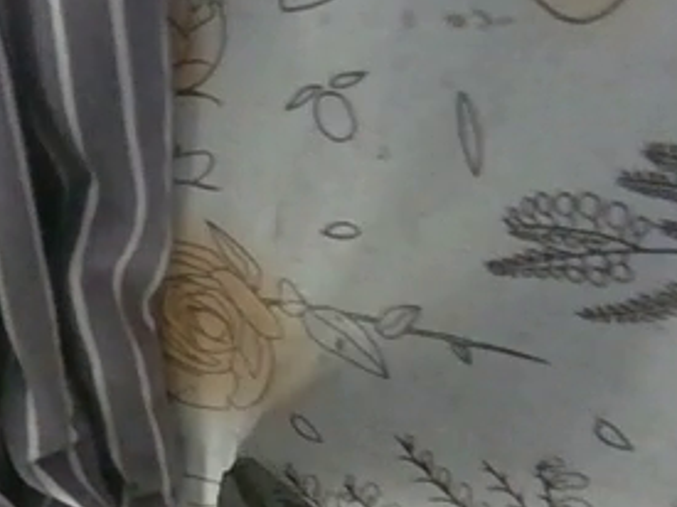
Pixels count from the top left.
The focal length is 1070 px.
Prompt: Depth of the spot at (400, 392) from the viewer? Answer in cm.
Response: ~13.2 centimeters

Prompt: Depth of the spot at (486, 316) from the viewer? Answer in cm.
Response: ~12.3 centimeters

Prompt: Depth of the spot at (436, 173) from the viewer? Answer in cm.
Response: ~11.8 centimeters

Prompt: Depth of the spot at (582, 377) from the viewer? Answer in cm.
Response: ~12.1 centimeters

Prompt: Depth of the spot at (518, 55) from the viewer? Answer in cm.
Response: ~10.9 centimeters

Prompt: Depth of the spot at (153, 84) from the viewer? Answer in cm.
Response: ~11.8 centimeters

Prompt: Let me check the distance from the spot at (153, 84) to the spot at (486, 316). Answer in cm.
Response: ~4.4 centimeters

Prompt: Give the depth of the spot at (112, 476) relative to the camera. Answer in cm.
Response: ~14.1 centimeters

